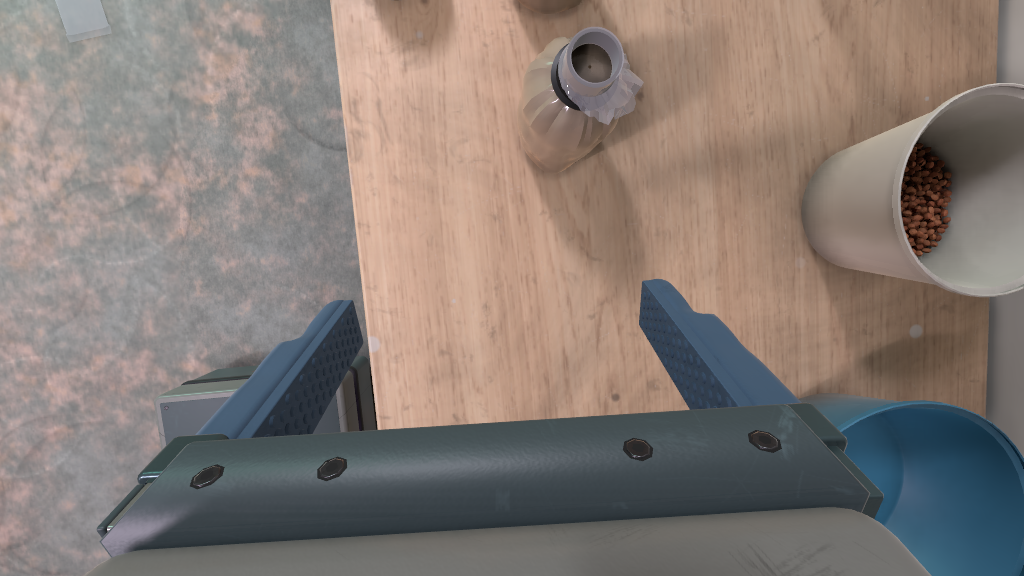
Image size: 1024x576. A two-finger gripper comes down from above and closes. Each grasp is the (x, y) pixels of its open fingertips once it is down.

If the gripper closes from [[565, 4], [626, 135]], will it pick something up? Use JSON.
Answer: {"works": true}

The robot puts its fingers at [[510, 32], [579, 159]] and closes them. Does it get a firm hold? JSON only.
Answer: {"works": false, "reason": "slips"}

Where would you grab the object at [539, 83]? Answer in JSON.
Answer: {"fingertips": [[515, 60], [647, 101]]}

